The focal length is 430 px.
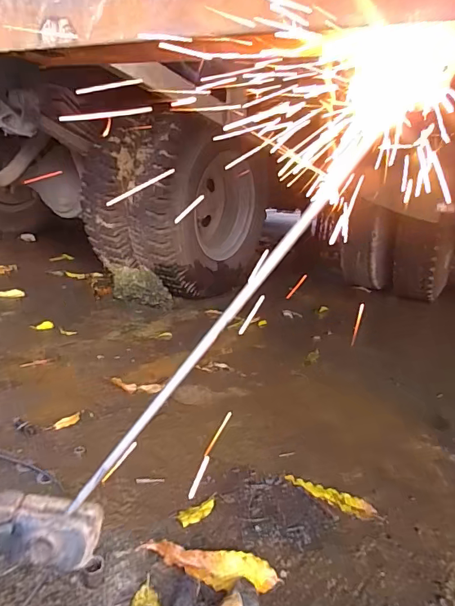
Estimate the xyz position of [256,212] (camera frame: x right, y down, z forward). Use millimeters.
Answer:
(123, -383, 1808)

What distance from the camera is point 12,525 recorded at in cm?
20.3

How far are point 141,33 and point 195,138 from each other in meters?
1.231

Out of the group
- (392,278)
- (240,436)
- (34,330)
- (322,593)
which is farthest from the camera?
(392,278)

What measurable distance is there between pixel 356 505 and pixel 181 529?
283 mm

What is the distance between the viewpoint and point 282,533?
618mm

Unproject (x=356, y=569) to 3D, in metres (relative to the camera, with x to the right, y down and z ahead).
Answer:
(0.173, 0.356, 0.577)

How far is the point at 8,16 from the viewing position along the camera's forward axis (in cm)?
28.9

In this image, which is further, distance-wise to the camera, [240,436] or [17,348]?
[17,348]

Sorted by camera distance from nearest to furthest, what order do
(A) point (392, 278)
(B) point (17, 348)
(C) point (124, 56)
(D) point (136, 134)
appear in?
(C) point (124, 56), (B) point (17, 348), (D) point (136, 134), (A) point (392, 278)

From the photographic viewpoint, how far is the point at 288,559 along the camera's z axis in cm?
57.8

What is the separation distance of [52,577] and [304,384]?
0.708 meters

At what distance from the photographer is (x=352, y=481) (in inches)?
29.39

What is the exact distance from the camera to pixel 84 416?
85.3cm

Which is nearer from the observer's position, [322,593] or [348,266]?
[322,593]

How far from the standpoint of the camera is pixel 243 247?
70.92 inches

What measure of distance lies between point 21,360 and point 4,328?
0.231 m

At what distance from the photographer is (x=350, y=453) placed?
825mm

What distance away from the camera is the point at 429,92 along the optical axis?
20.2 cm

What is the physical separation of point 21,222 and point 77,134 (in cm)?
108.7

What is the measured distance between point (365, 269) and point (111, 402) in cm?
151.1

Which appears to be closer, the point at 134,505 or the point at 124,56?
the point at 124,56

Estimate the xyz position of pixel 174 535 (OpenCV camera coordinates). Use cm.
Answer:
(-7.2, 31.8, 59.0)
